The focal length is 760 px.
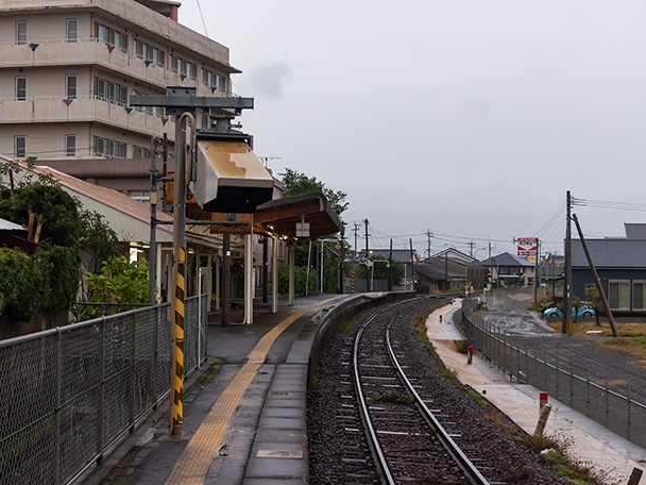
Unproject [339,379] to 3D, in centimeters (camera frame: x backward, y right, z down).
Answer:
(-2107, 46, 379)

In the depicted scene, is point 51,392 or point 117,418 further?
point 117,418

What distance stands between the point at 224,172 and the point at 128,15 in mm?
40536

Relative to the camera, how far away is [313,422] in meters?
14.6

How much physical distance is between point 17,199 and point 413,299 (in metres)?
56.2

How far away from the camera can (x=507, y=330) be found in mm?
42042

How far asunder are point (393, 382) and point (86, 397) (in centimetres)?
1369

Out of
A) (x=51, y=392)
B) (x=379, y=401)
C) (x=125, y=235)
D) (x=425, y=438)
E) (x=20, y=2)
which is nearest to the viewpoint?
(x=51, y=392)

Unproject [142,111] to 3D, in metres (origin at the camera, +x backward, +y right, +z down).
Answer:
(-48.92, -11.63, -8.47)

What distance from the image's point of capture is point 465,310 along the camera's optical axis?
45.5m

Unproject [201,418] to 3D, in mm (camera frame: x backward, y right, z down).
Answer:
(-12088, -1941, 2805)

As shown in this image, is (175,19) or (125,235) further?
(175,19)

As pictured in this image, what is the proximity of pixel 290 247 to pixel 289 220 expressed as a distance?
6573mm

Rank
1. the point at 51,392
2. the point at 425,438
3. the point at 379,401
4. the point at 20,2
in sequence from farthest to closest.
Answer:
1. the point at 20,2
2. the point at 379,401
3. the point at 425,438
4. the point at 51,392

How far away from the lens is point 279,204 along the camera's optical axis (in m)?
27.6

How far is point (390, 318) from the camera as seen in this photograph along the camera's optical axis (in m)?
45.2

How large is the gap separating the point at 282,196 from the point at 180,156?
47801 mm

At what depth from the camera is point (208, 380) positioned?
1570cm

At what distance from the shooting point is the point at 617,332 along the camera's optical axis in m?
37.8

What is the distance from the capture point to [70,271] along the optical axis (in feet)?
55.3

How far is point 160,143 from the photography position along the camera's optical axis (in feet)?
67.5

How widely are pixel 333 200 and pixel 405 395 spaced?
5435 cm

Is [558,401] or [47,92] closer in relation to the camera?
[558,401]
